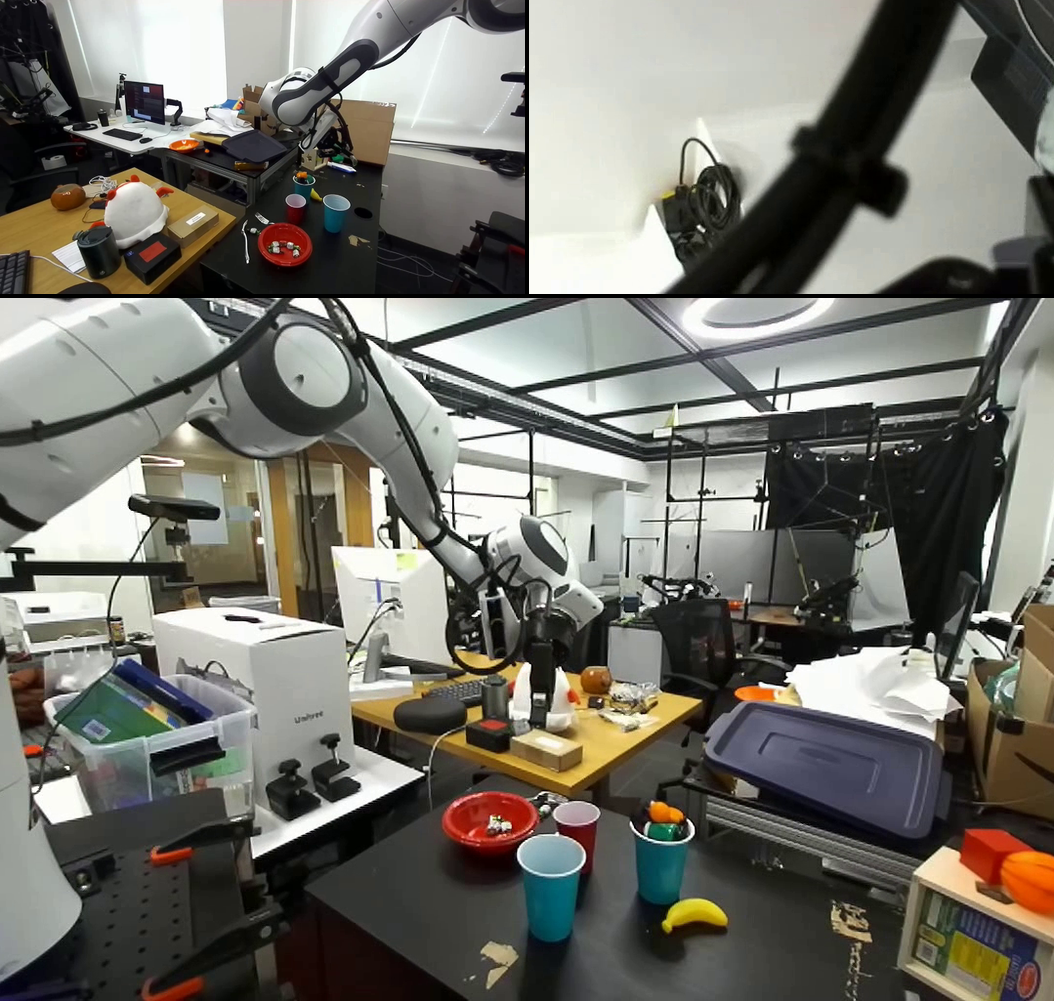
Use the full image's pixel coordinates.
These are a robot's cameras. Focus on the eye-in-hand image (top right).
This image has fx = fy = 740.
Estimate the distance between the camera and point 800,30. Measure in m.
Maybe 1.60 meters.
Estimate the distance between the camera and point 750,103. Measure in m.
Maybe 1.45 meters.
Estimate the distance between the camera and point 558,138. Measure in m.
Maybe 1.41 meters.
Estimate the distance between the camera and point 932,248. Measure in m.
Maybe 1.40 meters.
